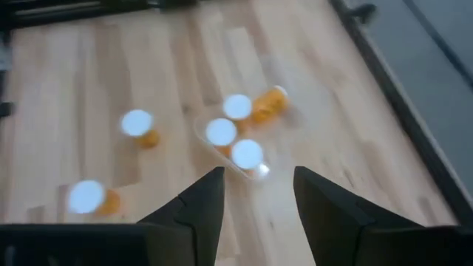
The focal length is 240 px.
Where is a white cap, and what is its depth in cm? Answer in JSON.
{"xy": [87, 192], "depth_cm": 32.5}
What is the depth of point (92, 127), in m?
0.434
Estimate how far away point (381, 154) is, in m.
0.434
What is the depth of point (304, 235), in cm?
37.6
